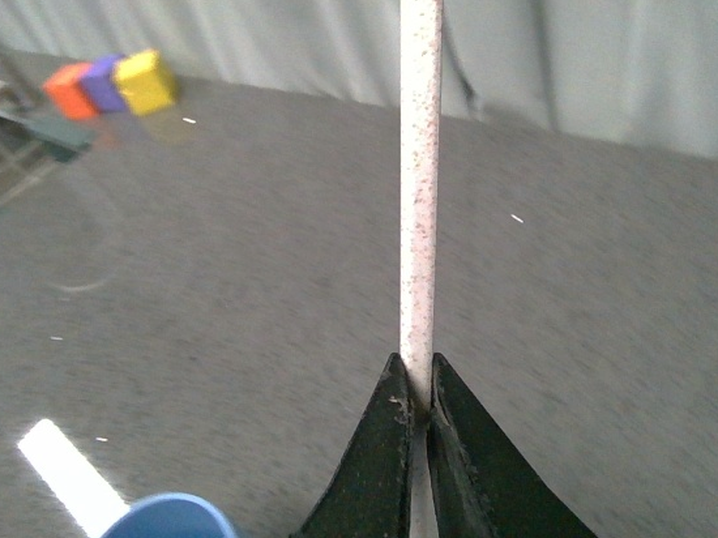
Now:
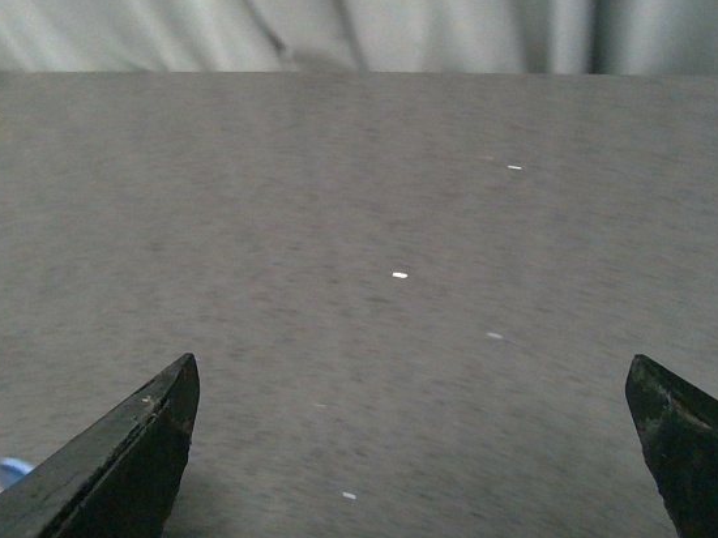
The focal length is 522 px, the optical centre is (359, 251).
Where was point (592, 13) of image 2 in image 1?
out of view
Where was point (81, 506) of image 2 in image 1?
on the gripper
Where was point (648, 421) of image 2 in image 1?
on the gripper
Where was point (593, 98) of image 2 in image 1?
out of view
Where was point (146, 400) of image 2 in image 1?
on the gripper
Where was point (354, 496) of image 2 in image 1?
out of view
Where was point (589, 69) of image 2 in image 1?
out of view
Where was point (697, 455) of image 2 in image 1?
on the gripper
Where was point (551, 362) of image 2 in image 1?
out of view
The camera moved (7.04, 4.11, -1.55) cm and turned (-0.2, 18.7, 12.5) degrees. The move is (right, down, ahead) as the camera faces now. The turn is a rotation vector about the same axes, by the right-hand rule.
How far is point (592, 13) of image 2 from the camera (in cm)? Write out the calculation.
Same point in image 1: out of view, so can't triangulate
Depth ≈ 43.2 cm
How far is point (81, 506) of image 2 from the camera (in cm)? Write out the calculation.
Same point in image 1: it moves with the camera, so can't triangulate
Depth ≈ 6.4 cm
